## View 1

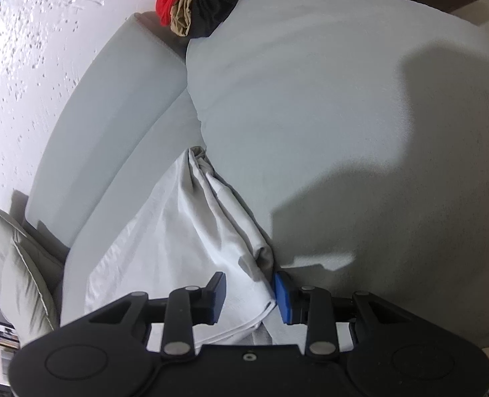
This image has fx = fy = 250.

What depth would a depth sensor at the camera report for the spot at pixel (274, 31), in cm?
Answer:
21
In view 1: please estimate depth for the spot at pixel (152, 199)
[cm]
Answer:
37
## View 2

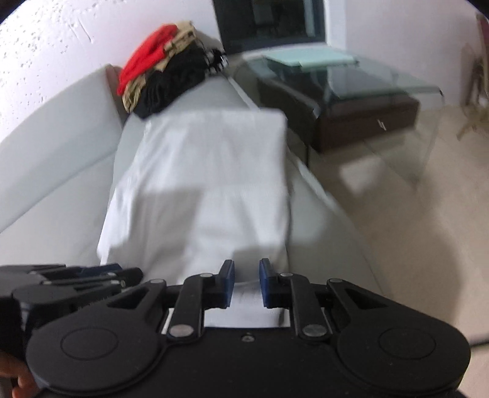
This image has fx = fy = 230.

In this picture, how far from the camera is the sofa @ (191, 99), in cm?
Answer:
37
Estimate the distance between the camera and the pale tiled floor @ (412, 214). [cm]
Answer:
64
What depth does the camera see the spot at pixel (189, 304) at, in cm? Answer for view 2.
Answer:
7
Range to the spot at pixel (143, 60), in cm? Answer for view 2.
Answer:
37
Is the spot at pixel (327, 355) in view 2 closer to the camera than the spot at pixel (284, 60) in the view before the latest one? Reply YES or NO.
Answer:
YES
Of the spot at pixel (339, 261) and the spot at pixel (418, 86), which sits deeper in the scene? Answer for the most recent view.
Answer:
spot at pixel (418, 86)
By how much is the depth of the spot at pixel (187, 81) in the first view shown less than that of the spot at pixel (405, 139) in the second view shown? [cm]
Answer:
26
